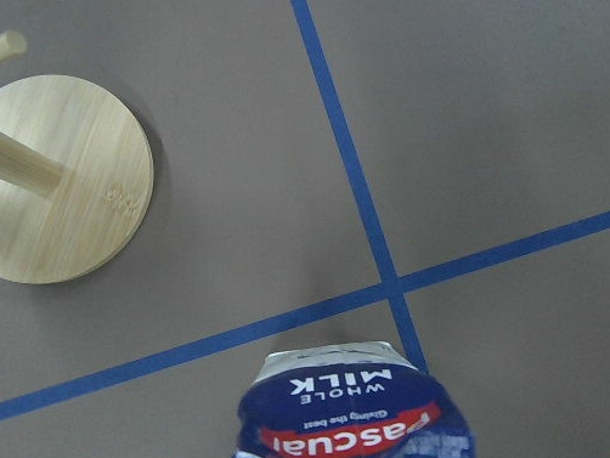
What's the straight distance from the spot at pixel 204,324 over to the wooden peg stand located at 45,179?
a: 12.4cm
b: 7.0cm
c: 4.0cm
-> a
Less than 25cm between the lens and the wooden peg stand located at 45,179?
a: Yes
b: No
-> b
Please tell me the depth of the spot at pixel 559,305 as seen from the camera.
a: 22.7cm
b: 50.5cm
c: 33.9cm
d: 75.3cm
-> c
